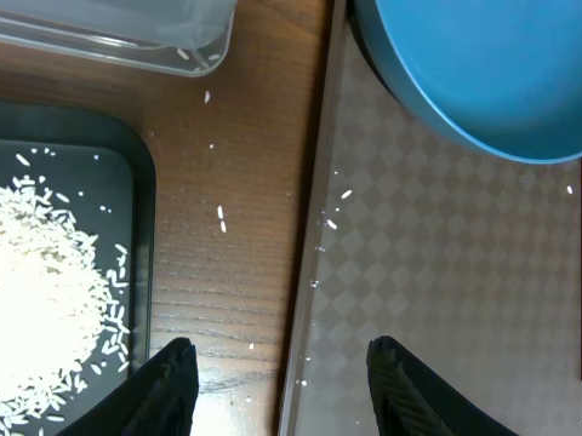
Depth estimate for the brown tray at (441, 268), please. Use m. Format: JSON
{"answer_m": 0.246}
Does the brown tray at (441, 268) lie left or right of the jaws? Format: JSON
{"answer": "right"}
